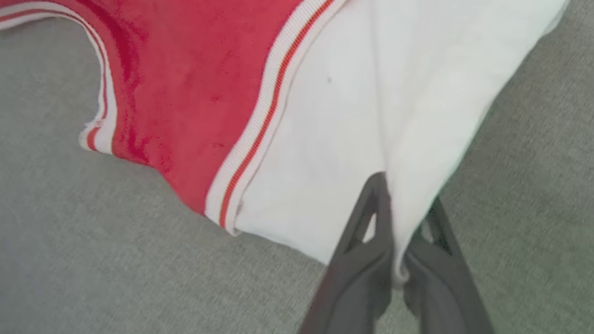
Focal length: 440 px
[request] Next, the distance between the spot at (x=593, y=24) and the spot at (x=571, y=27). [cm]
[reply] 0.9
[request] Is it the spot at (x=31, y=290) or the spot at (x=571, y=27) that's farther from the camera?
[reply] spot at (x=31, y=290)
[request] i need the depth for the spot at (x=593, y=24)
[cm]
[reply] 16.0
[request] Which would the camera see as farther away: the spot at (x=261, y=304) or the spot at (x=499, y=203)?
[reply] spot at (x=261, y=304)
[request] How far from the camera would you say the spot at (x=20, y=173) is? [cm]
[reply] 27.0
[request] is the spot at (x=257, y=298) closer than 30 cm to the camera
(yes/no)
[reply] yes
